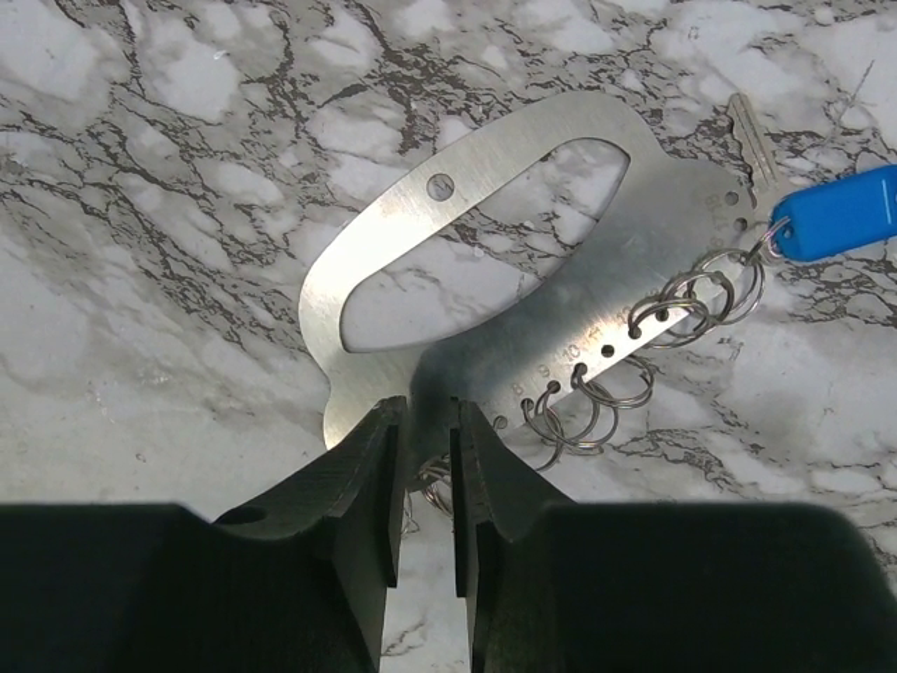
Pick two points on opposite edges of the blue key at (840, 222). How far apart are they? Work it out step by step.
True size ~ 2.1 cm
Edges: (829, 183), (848, 249)
Size in the image = sqrt((848 - 829)**2 + (249 - 183)**2) = 69 px
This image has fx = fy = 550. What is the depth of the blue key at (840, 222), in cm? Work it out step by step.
Depth = focal length * true size / size in the image = 550 * 2.1 / 69 = 16.7 cm
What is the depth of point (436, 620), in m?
0.190
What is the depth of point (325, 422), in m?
0.178
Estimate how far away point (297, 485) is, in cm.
8.8
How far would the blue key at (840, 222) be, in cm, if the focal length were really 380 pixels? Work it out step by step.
Depth = focal length * true size / size in the image = 380 * 2.1 / 69 = 11.6 cm
